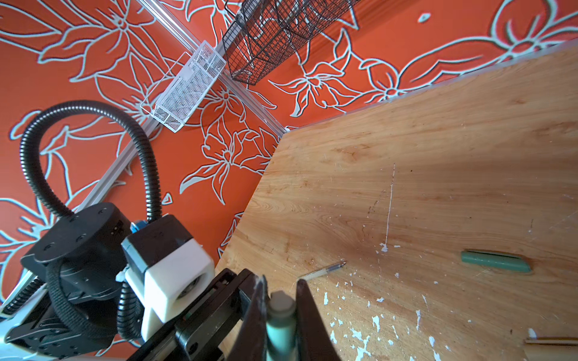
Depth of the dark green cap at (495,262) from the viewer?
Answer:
~24.5 cm
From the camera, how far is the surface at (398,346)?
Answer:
~27.4 cm
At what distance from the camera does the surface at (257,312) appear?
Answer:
~7.2 cm
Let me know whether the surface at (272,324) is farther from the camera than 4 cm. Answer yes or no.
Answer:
Yes
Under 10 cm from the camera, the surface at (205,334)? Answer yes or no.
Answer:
No
